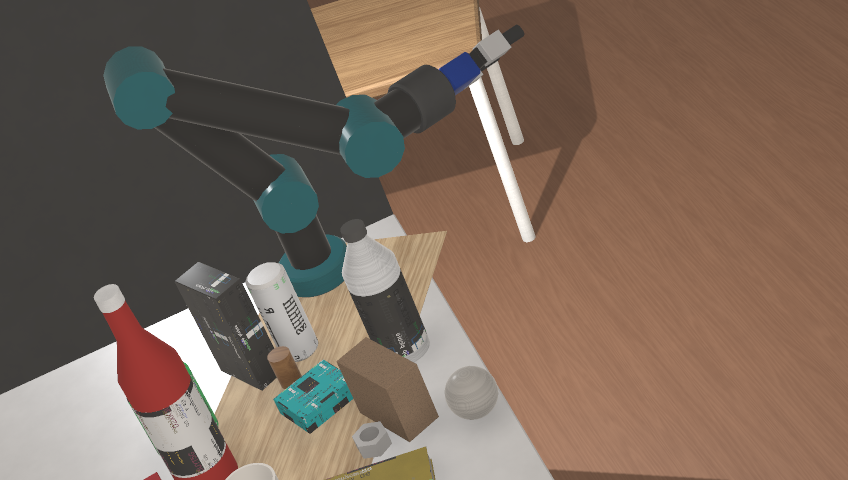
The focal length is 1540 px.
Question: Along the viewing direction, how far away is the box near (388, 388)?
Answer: roughly 1.78 m

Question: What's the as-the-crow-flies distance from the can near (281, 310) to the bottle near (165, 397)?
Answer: roughly 0.24 m

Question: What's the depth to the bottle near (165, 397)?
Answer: roughly 1.77 m

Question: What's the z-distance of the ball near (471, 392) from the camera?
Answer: roughly 1.78 m

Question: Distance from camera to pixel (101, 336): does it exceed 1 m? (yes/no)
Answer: yes

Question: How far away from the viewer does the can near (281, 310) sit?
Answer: roughly 1.96 m

